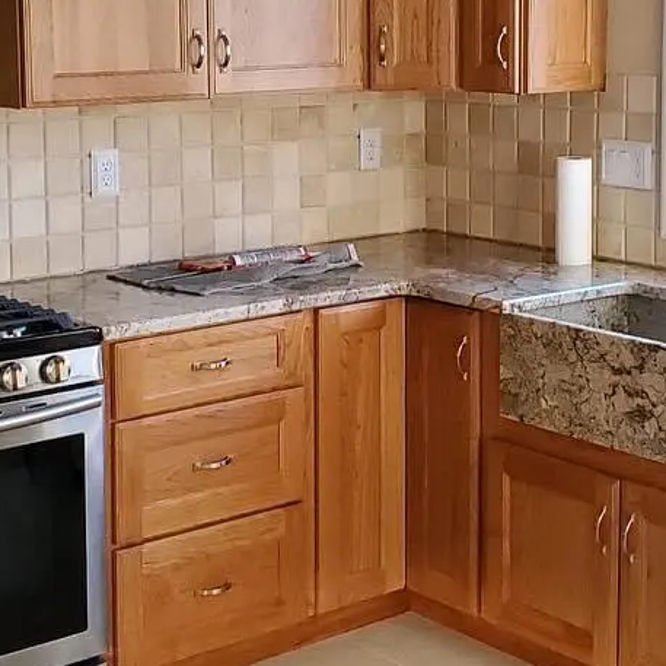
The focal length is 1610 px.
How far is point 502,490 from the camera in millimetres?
3803

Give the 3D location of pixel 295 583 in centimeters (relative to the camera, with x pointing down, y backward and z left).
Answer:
(60, -388, 9)

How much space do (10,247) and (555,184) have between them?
1.44 m

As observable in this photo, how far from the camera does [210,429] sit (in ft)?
12.0

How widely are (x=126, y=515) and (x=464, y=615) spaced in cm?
95

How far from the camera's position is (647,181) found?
161 inches

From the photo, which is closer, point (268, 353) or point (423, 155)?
point (268, 353)

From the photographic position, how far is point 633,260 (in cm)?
417

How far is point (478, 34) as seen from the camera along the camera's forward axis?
4.09m

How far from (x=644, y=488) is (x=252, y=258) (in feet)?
3.93

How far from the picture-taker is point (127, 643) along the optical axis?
3.58 meters

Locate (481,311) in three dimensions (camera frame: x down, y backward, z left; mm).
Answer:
(-52, -3777, -349)

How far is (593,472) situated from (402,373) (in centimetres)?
64

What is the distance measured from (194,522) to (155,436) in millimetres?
241

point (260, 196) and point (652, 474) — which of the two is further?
point (260, 196)

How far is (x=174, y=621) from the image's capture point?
3661 millimetres

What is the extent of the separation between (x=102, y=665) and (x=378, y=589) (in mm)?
832

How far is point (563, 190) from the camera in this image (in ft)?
13.4

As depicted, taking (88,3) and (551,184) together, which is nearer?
(88,3)

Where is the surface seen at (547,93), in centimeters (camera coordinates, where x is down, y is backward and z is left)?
(-64, -427, -57)

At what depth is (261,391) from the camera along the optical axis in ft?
12.3
